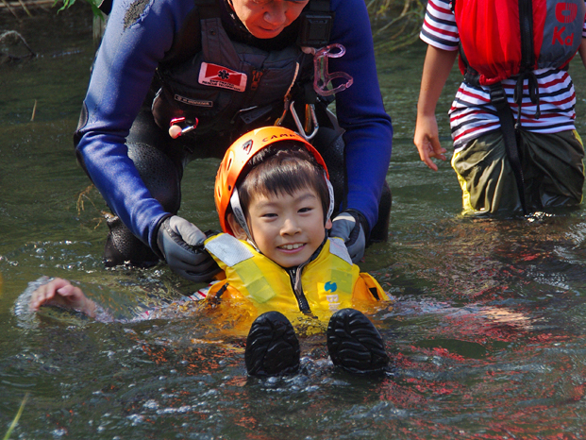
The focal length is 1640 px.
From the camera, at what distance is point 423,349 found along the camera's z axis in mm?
5991

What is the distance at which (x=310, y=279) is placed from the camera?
6.61m

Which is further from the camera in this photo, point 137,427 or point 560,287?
point 560,287

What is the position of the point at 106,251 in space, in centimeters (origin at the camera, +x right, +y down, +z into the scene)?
(-91, 15, 804)

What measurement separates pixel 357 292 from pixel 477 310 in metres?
0.50

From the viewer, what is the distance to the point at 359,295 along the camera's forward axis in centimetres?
677

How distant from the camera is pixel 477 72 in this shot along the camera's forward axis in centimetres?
870

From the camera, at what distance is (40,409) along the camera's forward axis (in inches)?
207

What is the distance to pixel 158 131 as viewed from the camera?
794cm

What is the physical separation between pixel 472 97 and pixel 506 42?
0.84 meters

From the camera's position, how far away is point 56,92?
1566cm

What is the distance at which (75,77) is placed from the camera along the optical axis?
54.2 ft

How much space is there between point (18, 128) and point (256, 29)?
23.8 ft

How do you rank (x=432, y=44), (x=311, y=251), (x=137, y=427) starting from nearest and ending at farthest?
(x=137, y=427) < (x=311, y=251) < (x=432, y=44)

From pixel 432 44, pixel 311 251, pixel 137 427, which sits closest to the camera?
pixel 137 427

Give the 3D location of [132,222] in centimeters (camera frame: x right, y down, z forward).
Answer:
(-66, 1, 676)

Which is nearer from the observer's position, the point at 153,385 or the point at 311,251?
the point at 153,385

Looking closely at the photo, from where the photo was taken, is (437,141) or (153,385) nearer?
(153,385)

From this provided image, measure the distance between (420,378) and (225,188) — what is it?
1.75 m

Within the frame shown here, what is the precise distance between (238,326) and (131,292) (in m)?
0.77

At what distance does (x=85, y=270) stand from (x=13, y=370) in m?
2.29

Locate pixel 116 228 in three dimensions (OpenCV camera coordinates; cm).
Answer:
(-84, 4, 785)

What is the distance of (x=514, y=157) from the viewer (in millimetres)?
8499
